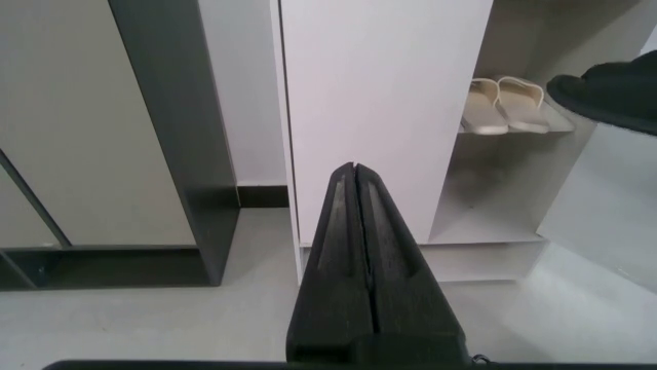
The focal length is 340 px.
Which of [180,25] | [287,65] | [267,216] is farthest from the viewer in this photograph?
[267,216]

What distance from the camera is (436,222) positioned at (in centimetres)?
70.2

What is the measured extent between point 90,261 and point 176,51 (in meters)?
0.52

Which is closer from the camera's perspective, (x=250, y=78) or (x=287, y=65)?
(x=287, y=65)

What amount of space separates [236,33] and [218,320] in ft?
1.89

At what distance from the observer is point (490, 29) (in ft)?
2.20

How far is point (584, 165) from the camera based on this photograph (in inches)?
21.27

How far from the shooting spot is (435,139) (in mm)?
503

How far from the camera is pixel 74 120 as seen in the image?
19.05 inches

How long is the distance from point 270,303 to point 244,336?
8.1cm

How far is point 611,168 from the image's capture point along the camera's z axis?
0.52 metres

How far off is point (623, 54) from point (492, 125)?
18.5cm

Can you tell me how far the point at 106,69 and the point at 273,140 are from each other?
0.42 m

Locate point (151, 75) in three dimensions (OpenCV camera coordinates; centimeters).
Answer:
(-24.0, -15.8, 47.3)

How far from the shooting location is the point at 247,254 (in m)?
0.82

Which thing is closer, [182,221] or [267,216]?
[182,221]

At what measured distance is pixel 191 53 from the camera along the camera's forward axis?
60.6 cm

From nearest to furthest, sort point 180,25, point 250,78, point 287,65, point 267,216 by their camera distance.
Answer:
point 287,65
point 180,25
point 250,78
point 267,216

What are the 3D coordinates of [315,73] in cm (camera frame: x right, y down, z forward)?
(-1.2, -14.9, 43.8)

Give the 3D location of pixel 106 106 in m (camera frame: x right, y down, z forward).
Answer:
(-0.299, -0.114, 0.468)

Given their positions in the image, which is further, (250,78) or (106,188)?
(250,78)

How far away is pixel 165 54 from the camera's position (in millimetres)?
512

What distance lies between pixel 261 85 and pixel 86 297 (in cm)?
59.1
